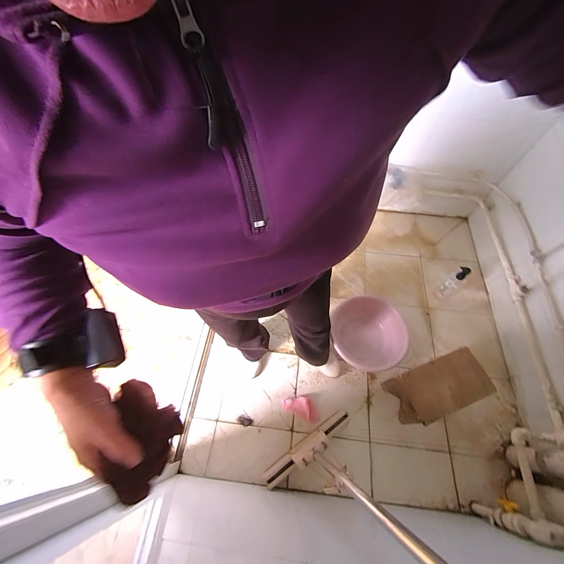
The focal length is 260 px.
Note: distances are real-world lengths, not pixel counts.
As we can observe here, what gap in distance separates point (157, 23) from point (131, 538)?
1.366 meters

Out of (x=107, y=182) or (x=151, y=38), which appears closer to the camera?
(x=151, y=38)

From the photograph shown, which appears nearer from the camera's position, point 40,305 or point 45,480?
point 40,305

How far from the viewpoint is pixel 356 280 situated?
136.7 cm

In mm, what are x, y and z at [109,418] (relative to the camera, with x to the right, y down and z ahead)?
(-190, 150, 289)

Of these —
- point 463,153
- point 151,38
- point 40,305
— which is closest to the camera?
point 151,38

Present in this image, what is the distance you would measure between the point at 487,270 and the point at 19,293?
66.60 inches

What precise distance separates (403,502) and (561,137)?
1.508 metres

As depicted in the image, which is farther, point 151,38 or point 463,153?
point 463,153

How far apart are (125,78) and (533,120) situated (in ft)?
4.992

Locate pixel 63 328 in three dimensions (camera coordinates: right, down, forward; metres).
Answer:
(-0.243, 0.052, 0.293)

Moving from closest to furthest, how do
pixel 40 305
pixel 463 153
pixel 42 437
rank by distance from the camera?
pixel 40 305 < pixel 42 437 < pixel 463 153

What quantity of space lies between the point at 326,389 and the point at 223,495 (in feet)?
1.798

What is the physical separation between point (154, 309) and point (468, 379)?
1370 millimetres

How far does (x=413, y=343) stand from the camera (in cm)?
122.4

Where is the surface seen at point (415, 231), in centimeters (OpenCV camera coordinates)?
(78.3, -29.3, 153.9)

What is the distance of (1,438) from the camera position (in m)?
1.066

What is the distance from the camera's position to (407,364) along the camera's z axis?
1182mm

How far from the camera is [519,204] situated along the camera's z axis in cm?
119.2

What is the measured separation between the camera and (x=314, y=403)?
3.617 ft

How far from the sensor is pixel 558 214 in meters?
1.013

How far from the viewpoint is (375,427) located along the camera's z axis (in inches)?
41.85

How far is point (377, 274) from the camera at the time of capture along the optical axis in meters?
1.394
